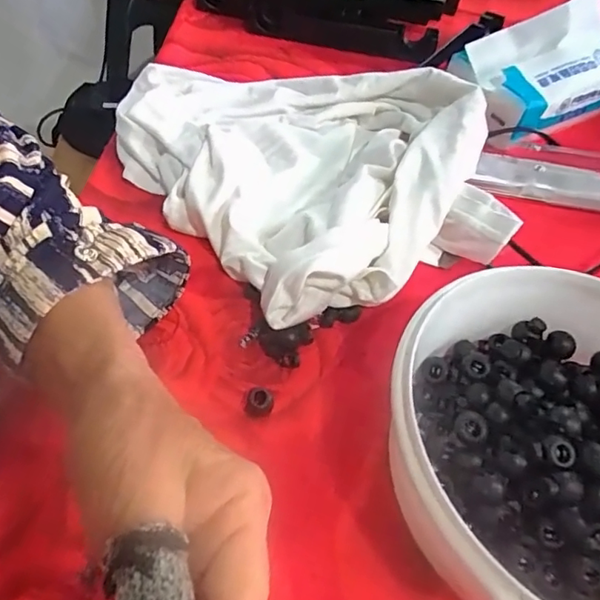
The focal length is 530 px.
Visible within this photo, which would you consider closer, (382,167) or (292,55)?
(382,167)

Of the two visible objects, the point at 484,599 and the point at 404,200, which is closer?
the point at 484,599

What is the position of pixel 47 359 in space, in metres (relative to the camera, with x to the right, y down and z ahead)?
(-0.120, 0.026, 0.252)

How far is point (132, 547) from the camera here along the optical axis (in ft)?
0.567

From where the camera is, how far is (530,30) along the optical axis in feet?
1.389

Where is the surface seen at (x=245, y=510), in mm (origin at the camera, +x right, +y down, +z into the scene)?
(-19, 70, 196)

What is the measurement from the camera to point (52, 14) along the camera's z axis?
1.825 meters

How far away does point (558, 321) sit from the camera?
0.998 ft

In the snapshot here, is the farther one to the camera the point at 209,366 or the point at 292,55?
the point at 292,55

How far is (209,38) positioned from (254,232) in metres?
0.293

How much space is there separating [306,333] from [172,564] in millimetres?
172

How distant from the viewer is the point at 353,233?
324 millimetres

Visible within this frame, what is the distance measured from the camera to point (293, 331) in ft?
1.062

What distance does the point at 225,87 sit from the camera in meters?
0.432

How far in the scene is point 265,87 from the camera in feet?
1.418

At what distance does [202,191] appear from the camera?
13.46 inches

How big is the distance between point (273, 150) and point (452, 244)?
147 millimetres

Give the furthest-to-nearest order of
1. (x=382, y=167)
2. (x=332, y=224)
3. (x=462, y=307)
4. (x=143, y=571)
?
(x=382, y=167) → (x=332, y=224) → (x=462, y=307) → (x=143, y=571)

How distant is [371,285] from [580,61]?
289 millimetres

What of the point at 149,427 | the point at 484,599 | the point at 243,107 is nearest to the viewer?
the point at 149,427

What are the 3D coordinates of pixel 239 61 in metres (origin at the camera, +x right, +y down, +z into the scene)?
(-0.061, -0.242, 0.497)

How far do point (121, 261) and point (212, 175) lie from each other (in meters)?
0.102

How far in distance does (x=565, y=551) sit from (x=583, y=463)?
0.038 meters
